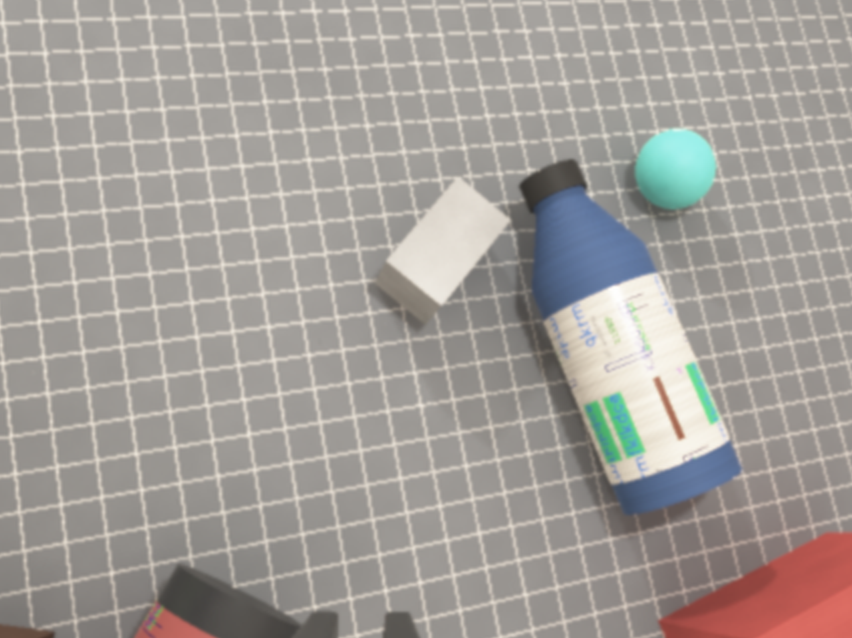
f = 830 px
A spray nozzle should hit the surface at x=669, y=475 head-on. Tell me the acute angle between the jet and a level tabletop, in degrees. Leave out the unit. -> 58
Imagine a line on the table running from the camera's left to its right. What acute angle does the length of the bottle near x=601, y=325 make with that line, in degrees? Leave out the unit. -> 68
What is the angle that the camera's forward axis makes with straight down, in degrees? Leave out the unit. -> 18
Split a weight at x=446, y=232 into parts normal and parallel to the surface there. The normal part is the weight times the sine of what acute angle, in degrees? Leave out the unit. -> 90
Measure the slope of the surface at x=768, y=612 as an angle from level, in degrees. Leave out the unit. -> 90
